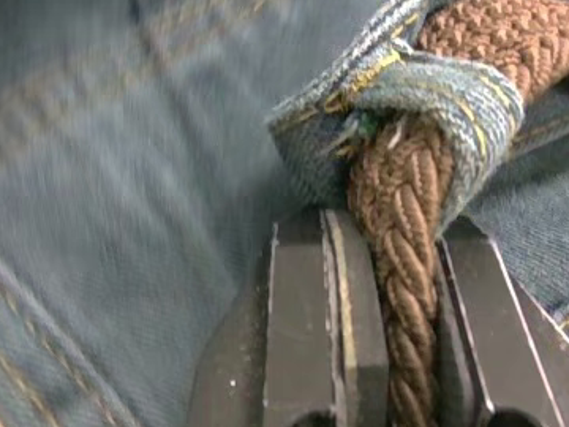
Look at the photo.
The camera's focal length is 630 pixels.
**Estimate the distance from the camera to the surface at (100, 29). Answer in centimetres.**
Roughly 13.0 centimetres.

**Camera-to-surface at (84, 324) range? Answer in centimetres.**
Roughly 9.9 centimetres.

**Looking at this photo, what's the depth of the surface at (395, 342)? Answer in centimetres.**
Roughly 6.4 centimetres.

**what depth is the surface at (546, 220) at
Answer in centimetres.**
Roughly 10.5 centimetres.

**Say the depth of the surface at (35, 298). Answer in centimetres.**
Roughly 10.1 centimetres.

